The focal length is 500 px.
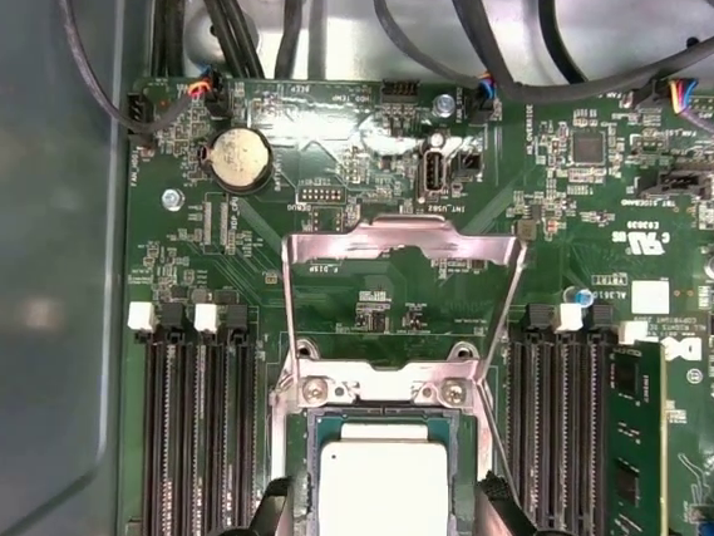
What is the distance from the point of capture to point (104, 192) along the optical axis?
0.531ft

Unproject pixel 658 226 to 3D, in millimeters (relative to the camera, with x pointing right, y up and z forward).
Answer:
(107, 15, 178)

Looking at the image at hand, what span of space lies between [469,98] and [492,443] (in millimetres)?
119

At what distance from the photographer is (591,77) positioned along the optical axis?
19.5 cm

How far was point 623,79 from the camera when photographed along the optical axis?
0.566ft

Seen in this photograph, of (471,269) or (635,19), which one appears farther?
(635,19)

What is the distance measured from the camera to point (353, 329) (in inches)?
6.76

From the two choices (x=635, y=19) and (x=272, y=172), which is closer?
(x=272, y=172)

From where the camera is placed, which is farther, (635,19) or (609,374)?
(635,19)

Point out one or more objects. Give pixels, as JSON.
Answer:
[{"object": "cpu cover", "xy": [404, 240]}]

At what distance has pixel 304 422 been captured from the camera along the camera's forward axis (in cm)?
16.7

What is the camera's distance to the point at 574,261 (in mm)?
176

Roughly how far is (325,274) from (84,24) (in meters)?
0.106

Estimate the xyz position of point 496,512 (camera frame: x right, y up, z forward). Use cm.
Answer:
(3.2, -5.6, 11.2)

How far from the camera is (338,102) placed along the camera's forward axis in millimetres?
177

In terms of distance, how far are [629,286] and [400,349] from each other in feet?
0.275

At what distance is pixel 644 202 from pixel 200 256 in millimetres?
158

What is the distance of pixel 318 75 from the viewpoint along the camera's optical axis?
192mm
